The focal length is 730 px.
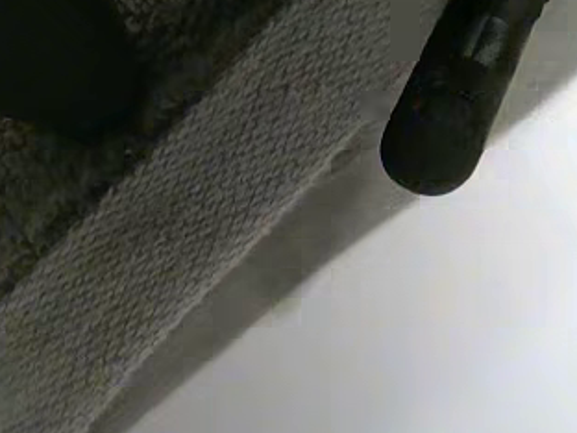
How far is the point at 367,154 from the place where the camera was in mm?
180

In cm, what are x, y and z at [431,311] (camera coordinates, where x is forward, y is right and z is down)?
(17.4, 3.2, 2.2)

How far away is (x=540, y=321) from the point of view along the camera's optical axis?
0.640ft

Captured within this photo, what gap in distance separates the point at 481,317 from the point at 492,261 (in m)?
0.017

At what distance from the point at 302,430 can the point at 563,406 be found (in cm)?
7.7

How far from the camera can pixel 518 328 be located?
7.44 inches

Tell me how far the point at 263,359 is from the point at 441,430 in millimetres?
45

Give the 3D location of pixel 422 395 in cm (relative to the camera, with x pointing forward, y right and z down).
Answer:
(16.4, 2.8, 3.8)

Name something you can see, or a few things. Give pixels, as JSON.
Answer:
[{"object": "woven border band", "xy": [178, 217]}]

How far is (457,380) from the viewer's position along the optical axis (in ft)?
0.563

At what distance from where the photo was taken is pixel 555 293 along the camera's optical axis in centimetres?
20.2

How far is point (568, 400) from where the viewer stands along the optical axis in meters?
0.190

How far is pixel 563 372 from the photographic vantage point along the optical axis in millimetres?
192

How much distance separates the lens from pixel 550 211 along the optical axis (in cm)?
21.4
